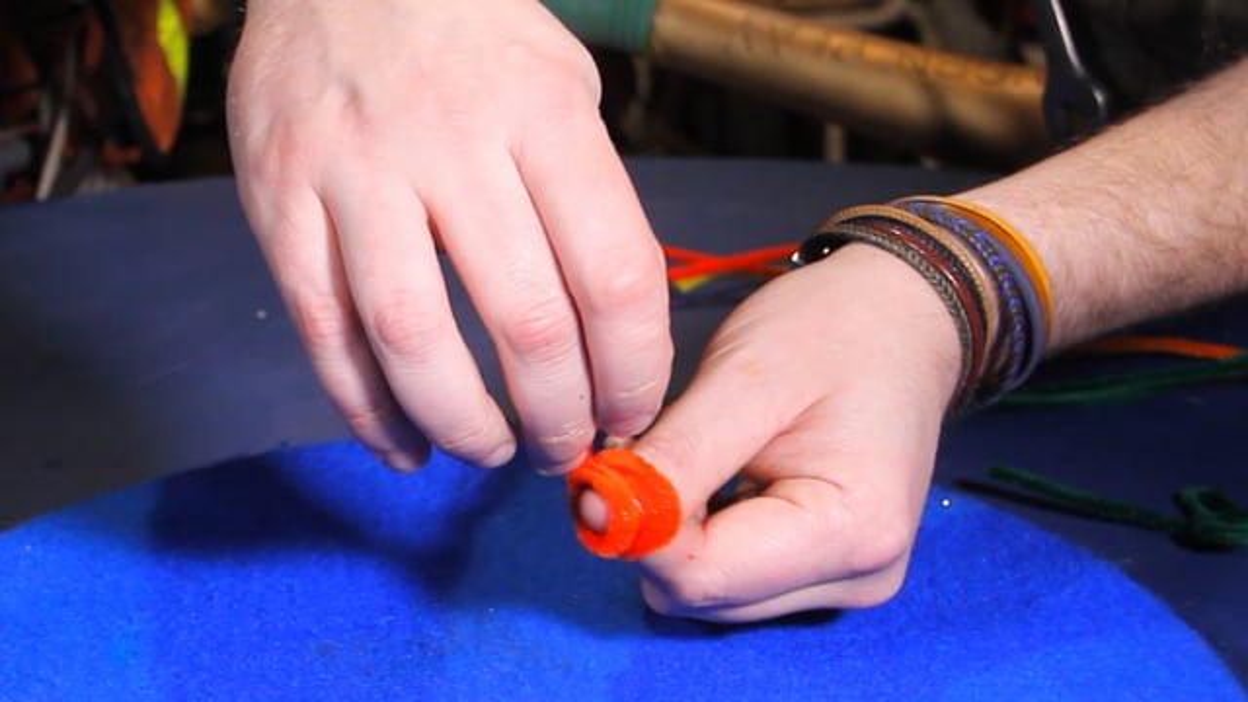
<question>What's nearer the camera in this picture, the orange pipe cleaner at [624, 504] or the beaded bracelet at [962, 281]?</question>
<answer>the orange pipe cleaner</answer>
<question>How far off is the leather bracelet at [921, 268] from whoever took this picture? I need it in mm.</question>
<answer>563 mm</answer>
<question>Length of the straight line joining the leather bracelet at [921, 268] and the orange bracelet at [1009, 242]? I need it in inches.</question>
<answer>1.2 in</answer>
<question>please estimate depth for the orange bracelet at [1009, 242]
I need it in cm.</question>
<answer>58.1 cm</answer>
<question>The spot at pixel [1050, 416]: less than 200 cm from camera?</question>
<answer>yes</answer>
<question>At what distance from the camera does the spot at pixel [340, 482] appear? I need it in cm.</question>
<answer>57.5 cm</answer>
